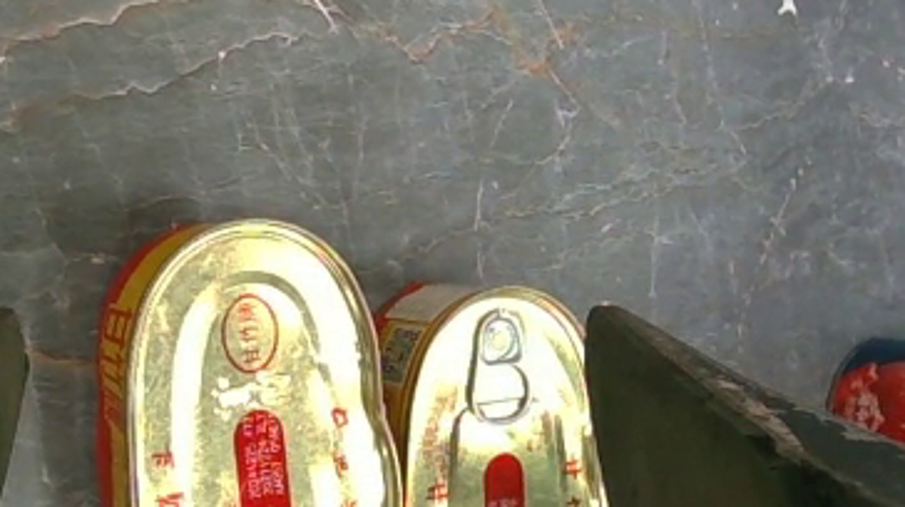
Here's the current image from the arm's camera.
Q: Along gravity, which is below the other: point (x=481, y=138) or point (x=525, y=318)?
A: point (x=481, y=138)
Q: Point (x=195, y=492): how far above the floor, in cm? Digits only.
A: 3.9
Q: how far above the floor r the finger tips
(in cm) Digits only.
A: 13.0
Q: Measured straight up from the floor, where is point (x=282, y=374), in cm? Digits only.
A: 4.0
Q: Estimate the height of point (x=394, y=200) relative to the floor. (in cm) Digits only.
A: 0.0
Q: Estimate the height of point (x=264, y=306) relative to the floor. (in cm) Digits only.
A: 4.1
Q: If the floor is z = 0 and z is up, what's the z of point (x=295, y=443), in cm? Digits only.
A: 4.0
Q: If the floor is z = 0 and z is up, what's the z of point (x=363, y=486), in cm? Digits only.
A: 4.0
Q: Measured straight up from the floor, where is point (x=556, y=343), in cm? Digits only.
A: 4.2
